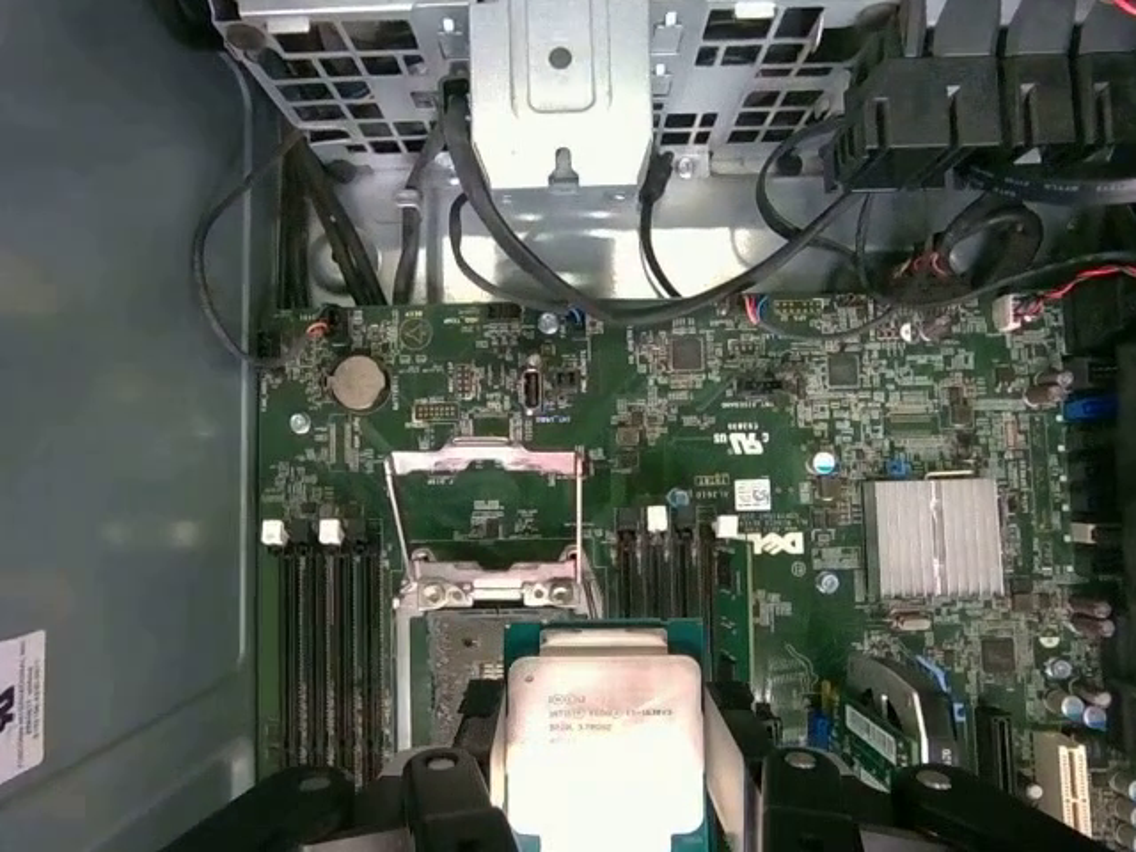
Keeping the finned heatsink where it is, which way must the cpu cover at column 517, row 460 be moved to reach it, right or left? Answer: Right
Compared with 0.093 m, is the finned heatsink wider? Yes or no? Answer: No
